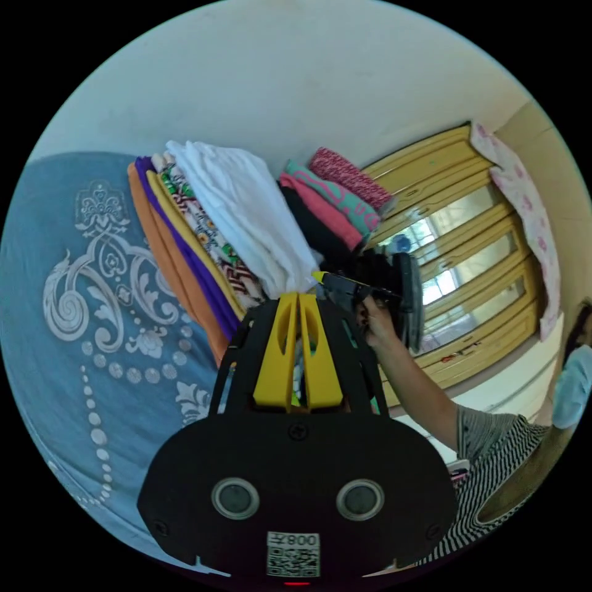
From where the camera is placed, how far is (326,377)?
0.230 ft

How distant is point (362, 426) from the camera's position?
0.154 feet

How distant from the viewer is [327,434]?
0.046 m

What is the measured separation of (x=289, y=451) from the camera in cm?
4.1

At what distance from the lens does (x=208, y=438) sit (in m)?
0.042

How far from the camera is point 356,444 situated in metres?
0.042

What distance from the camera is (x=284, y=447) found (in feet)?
0.139

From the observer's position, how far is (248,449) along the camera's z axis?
41mm

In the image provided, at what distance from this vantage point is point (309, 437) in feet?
0.148
